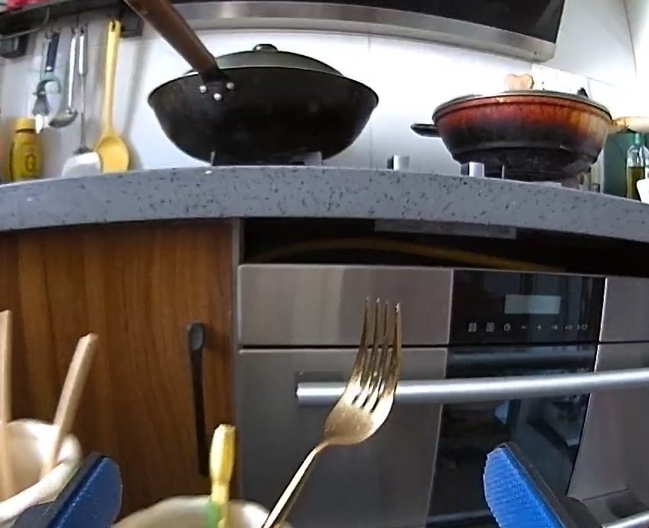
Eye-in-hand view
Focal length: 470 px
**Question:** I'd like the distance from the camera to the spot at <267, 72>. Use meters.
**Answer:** About 0.561 m.

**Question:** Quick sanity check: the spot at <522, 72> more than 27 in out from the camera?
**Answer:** Yes.

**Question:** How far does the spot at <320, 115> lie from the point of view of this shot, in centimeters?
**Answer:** About 63.7 cm.

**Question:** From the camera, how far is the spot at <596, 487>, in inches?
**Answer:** About 18.8 in.

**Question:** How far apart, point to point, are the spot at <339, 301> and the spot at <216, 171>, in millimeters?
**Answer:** About 160 mm.

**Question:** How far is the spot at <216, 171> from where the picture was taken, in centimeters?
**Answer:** About 37.6 cm.

